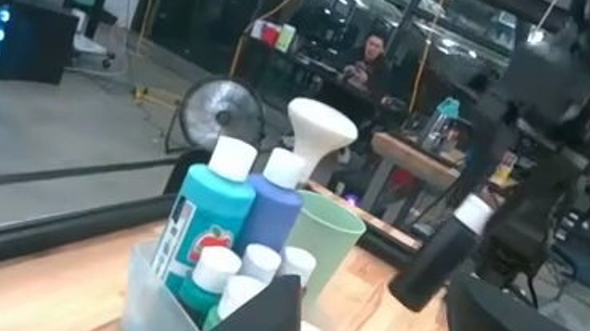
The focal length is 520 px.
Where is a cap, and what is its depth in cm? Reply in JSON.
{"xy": [234, 154], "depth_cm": 35.0}
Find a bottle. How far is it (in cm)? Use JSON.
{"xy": [216, 194], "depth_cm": 34.2}
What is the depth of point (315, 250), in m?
0.488
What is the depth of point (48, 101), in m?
3.214
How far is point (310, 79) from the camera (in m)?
4.628
